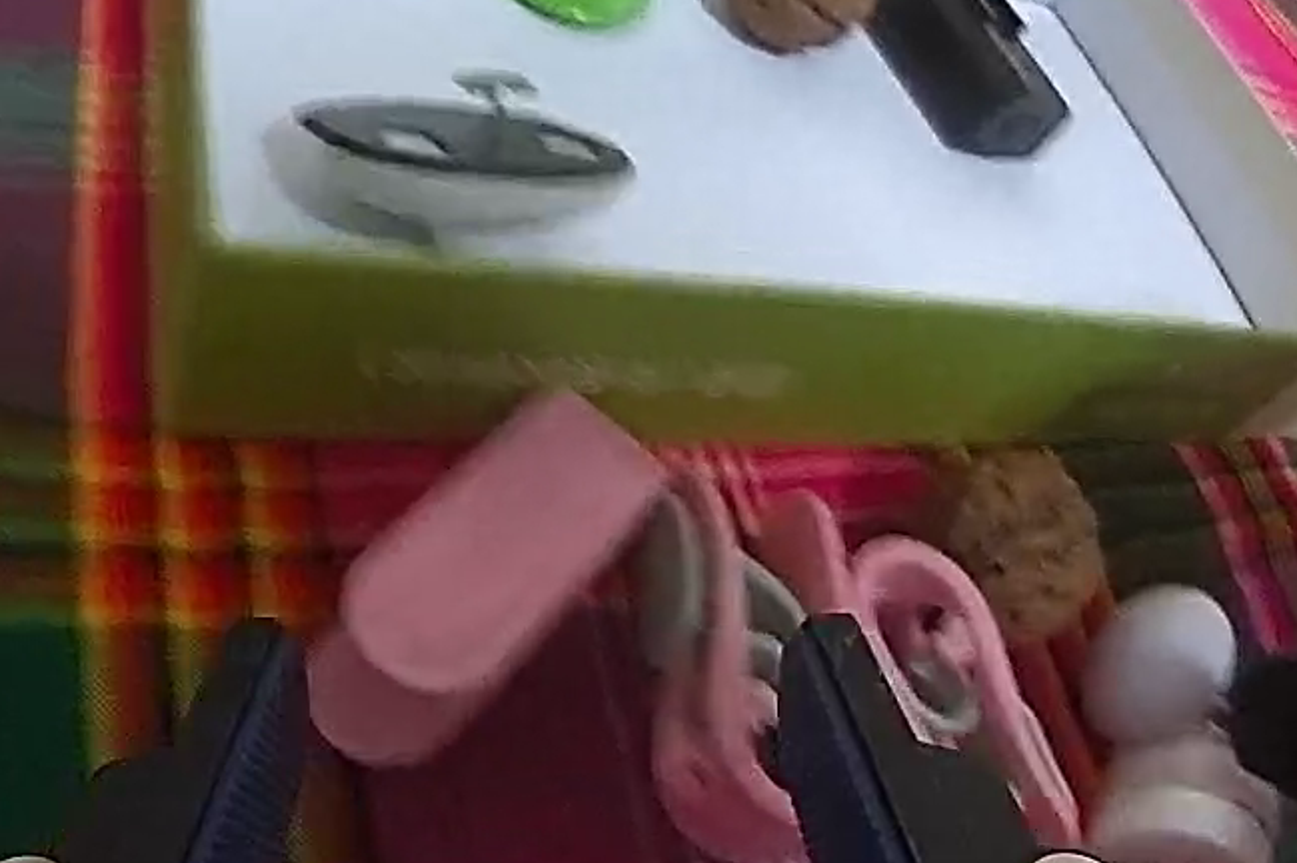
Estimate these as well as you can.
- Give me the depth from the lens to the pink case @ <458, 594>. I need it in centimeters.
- Approx. 12.3 cm
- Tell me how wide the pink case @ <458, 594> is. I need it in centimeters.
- Approx. 1.9 cm
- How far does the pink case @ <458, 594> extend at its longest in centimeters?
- Approx. 4.8 cm
